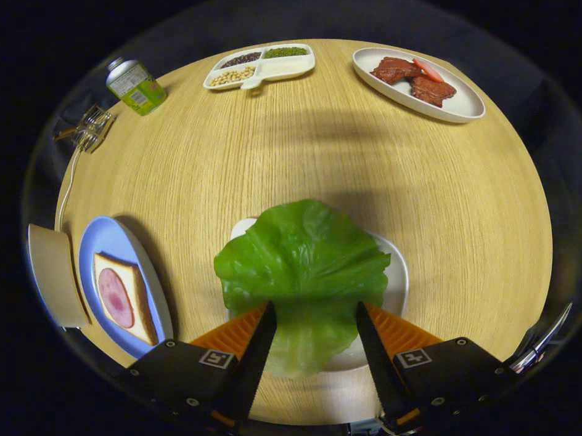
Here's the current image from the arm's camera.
What distance separates point column 270, row 173 from the camera? In cm, please. Round it. Leave out the unit.
Answer: 18
What distance separates the white tray @ column 397, row 274 from the camera? In cm, please. Round it. Leave out the unit.
Answer: 14
What distance separates the broad crinkled green lettuce leaf @ column 303, row 262 from the camera? In cm, please. Round it. Leave out the unit.
Answer: 13
What distance separates point column 282, row 146 from the camera? In cm, please. Round it. Leave out the unit.
Answer: 18
What distance separates point column 479, row 302 from the camera? In cm, please. Round it. Leave out the unit.
Answer: 12
What distance separates point column 474, row 156 from the camera? In cm, please. Round it. Leave out the unit.
Answer: 15
Camera-to-point column 485, row 244 range? In cm, please. Round it. Leave out the unit.
Answer: 14
ok so point column 251, row 334 and point column 225, row 145, which one is further away from the camera in this shot
Answer: point column 225, row 145
